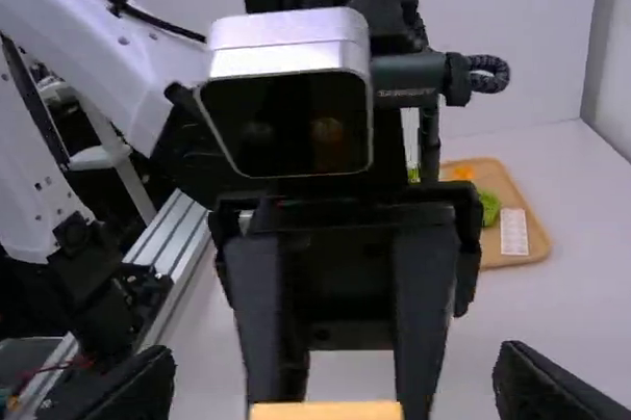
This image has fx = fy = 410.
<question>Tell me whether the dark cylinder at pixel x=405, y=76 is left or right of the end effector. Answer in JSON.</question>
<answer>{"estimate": "right"}</answer>
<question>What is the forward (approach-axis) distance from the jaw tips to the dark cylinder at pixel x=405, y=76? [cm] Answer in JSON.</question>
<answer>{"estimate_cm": 4.7}</answer>
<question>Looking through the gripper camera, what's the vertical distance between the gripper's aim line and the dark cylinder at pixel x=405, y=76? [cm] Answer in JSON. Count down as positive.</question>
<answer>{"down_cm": -5.9}</answer>
